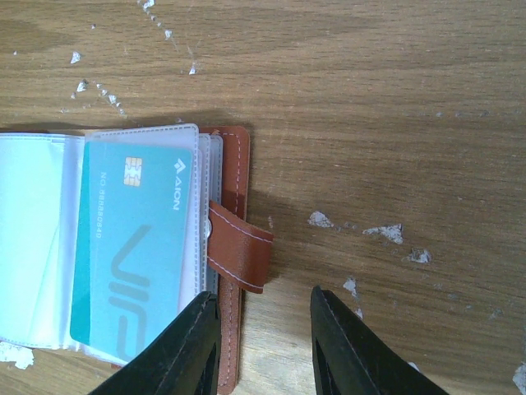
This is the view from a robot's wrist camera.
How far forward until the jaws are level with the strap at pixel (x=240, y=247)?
22 mm

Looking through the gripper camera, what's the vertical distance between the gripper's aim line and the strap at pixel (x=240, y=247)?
Up 7 mm

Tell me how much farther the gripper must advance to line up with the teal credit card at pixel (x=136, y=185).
41 mm

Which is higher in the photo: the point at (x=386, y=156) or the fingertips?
The point at (x=386, y=156)

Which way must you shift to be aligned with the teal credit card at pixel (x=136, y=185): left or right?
Left

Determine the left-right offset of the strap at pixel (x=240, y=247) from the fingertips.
Left 9 mm

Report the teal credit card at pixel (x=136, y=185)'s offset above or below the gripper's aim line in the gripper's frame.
Up 22 mm

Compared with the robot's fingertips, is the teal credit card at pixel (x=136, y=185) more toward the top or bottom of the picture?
Top

